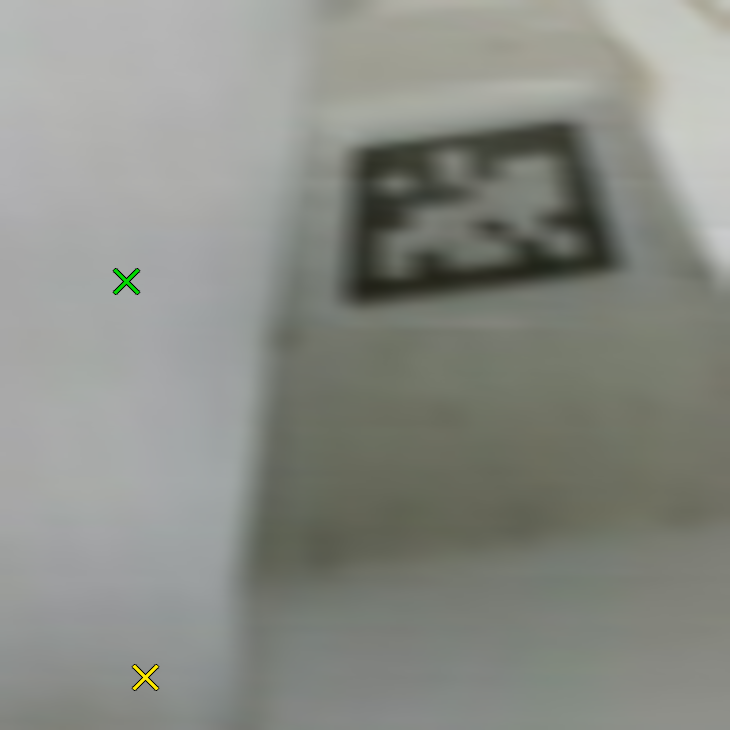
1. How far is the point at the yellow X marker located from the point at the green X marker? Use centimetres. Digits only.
3.8
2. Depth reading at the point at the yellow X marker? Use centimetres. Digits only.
16.3
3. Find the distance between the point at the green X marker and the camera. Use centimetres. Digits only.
14.9
